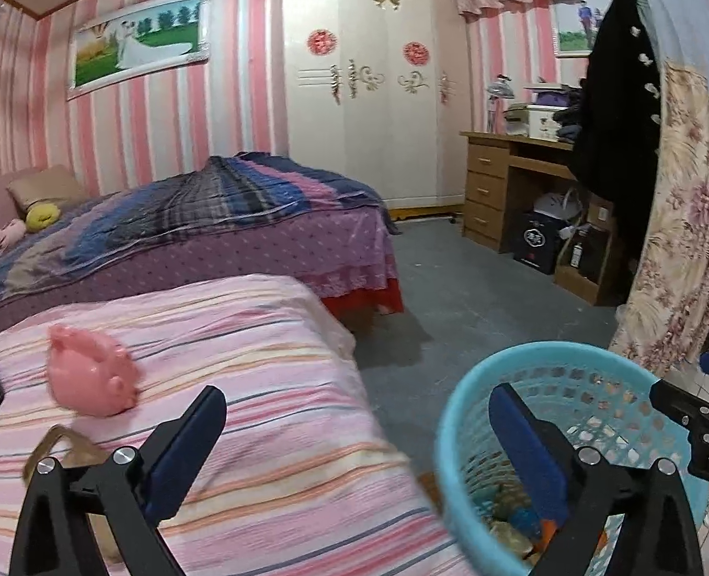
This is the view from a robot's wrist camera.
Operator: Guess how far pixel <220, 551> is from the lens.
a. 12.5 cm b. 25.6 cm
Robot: a. 12.5 cm
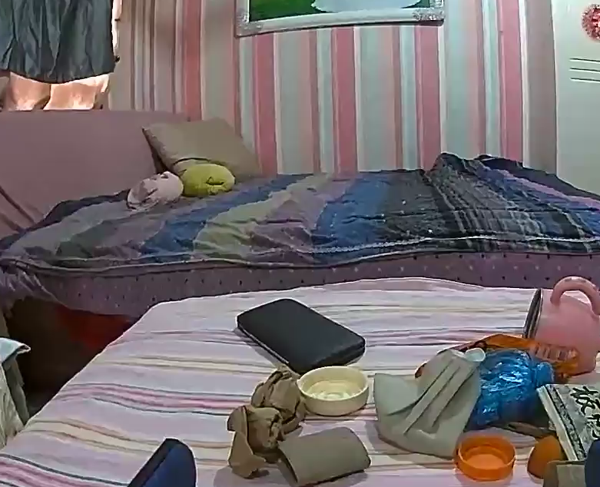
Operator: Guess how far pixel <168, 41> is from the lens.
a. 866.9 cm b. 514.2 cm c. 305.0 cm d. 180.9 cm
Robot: c. 305.0 cm
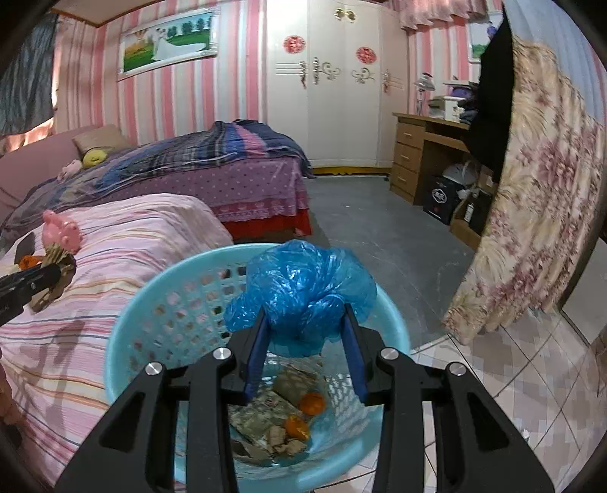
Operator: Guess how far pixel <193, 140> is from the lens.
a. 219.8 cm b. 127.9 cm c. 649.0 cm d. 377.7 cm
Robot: b. 127.9 cm
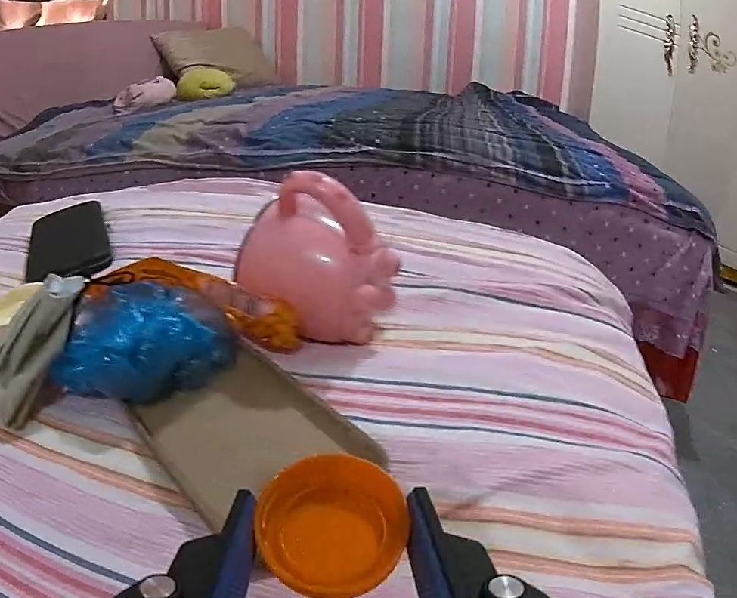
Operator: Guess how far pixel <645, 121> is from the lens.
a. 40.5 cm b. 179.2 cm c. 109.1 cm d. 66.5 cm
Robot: b. 179.2 cm
